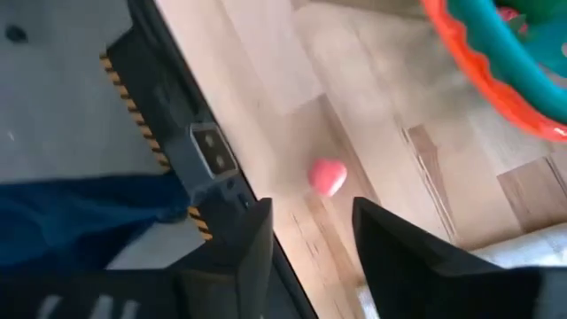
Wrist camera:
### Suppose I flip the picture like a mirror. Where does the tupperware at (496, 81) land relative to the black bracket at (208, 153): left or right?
left

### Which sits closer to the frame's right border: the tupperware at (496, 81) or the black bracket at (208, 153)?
the tupperware

